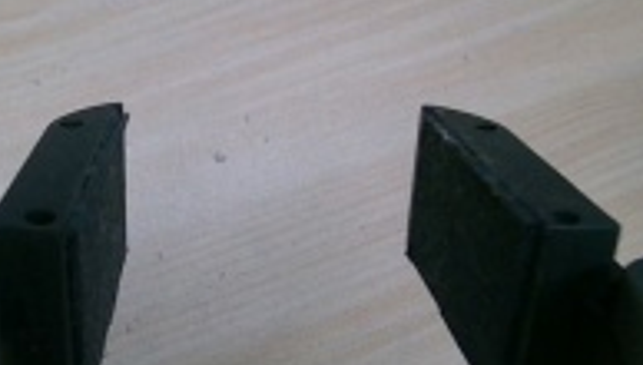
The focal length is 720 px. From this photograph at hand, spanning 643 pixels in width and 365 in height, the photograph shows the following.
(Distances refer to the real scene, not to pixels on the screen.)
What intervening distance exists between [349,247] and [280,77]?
4.7cm

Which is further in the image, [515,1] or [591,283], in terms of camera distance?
[515,1]

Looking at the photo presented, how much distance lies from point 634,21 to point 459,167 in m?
0.156

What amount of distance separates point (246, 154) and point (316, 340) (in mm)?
45

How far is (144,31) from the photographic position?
17.6 centimetres

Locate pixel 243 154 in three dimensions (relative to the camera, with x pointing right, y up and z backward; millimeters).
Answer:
(-18, 7, -167)

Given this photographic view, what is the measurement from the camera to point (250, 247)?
15.6 centimetres

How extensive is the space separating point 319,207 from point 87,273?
87 millimetres

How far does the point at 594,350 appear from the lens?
0.084 meters

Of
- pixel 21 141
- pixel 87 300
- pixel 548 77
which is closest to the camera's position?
pixel 87 300

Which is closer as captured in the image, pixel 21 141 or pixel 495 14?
pixel 21 141

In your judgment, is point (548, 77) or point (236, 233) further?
point (548, 77)

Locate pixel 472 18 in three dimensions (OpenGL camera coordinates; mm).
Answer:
(42, 46, -209)

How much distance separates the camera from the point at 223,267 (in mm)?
152

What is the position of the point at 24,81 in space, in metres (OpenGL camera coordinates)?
(-0.069, 0.024, -0.160)

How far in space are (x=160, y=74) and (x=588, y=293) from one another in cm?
11.7

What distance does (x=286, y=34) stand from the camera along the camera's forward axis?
188 millimetres

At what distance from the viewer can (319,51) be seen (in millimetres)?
188

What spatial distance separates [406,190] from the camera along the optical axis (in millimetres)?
175

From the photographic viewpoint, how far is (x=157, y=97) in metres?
0.168

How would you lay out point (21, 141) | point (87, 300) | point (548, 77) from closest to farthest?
point (87, 300) → point (21, 141) → point (548, 77)

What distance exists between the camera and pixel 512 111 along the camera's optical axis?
0.196m

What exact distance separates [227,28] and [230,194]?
0.048 m
